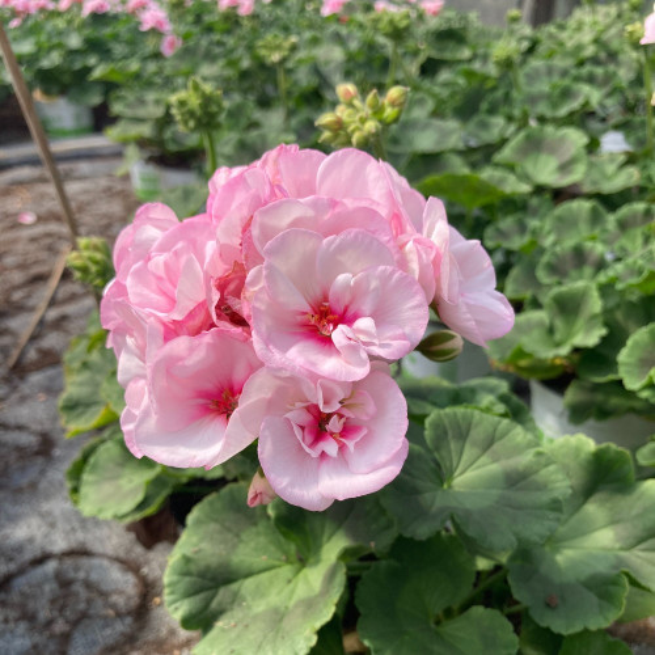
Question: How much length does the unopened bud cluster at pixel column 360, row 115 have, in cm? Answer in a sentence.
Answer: I'd guess 3.9 cm.

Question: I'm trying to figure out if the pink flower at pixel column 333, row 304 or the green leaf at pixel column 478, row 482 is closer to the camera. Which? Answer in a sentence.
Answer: I'd say the pink flower.

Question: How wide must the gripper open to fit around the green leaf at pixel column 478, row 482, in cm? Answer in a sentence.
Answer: I'd put it at 5.4 cm.

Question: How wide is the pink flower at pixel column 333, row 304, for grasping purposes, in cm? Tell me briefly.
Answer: Something like 4.6 cm.

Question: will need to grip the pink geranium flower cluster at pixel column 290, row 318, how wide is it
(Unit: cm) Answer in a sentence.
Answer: I'd estimate 10.3 cm.

